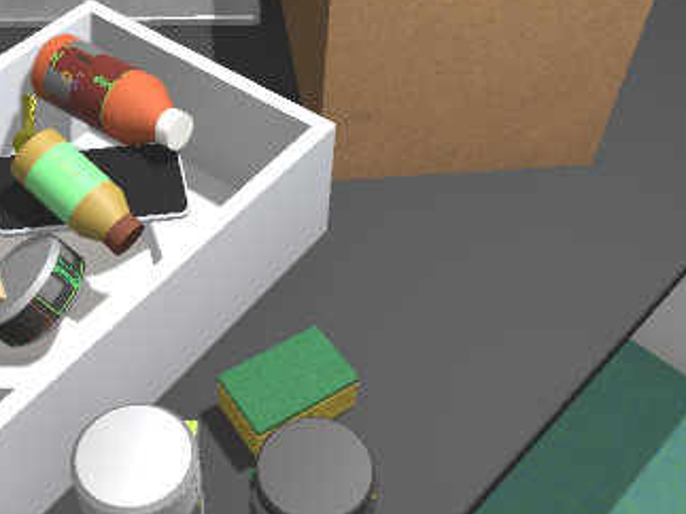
- What's the 3D distance the spot at (287, 247) to the bottle near (107, 94)? Tell me briefly.
- Straight line: 18.5 centimeters.
- Can you tell if the bottle near (107, 94) is more than 100 centimeters away from the camera?
- no
- Estimate the distance between the camera and the spot at (241, 170). Tell me briefly.
- Close to 80.0 centimeters.
- Depth of the sponge near (287, 387) from the viewer? Tell me briefly.
- About 64.8 centimeters from the camera.
- quick q: the spot at (287, 247) under 40 centimeters from the cam?
- no
- Estimate the depth separation of the spot at (264, 41) relative to the spot at (253, 92). Tell me briefly.
- It's 24.2 centimeters farther away.
- Please report the distance between the lens and the spot at (387, 117). Tell me briefly.
- It's roughly 79.7 centimeters from the lens.
- What is the distance between the camera and the spot at (253, 283)? Tell me briefly.
- The spot at (253, 283) sits about 72.6 centimeters away.
